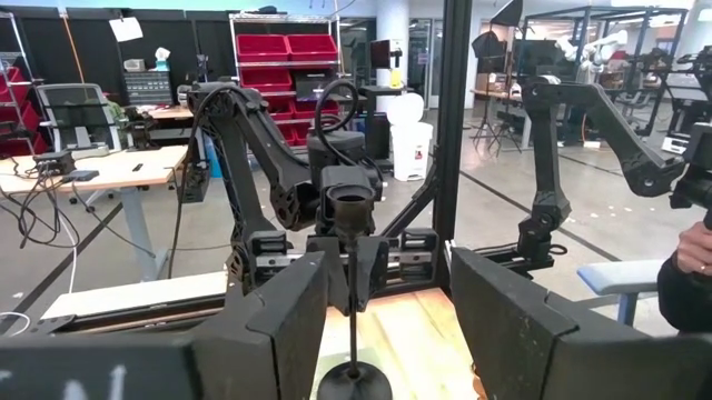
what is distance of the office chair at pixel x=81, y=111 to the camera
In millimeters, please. 3090 mm.
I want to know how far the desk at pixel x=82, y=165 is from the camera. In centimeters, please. 185.1 cm.
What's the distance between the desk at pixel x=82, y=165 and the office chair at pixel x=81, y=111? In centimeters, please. 168.3 cm.
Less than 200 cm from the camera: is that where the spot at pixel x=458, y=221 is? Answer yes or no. No.
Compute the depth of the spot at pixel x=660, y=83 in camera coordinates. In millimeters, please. 4495 mm.
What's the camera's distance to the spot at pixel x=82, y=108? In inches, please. 121.5 in.
